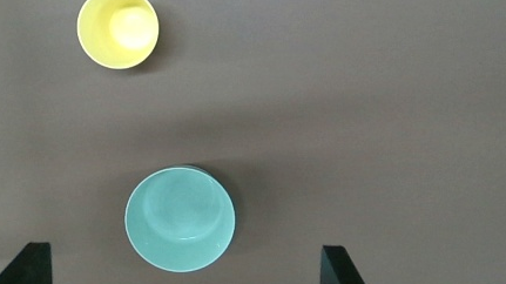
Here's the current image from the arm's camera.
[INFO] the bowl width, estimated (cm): 12.0
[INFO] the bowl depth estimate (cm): 54.3
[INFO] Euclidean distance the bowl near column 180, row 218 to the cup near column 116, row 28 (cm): 23.6
